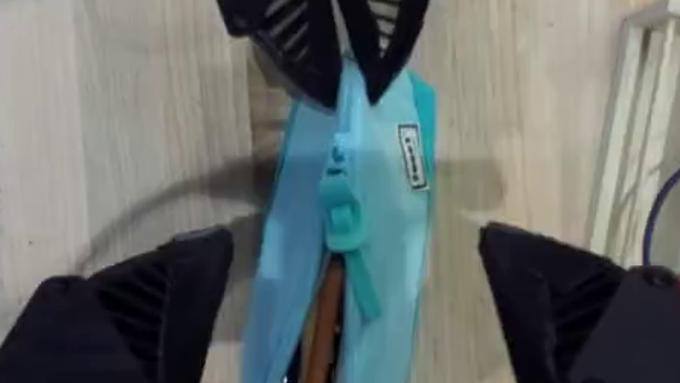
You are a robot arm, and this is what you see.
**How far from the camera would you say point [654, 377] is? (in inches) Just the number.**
4.2

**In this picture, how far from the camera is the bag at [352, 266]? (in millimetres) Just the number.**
220

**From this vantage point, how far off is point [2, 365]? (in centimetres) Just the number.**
11.7

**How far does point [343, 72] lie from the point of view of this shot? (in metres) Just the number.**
0.233

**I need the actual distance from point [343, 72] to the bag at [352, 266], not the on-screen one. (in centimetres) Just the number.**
8.0

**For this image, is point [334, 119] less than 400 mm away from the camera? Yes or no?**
yes

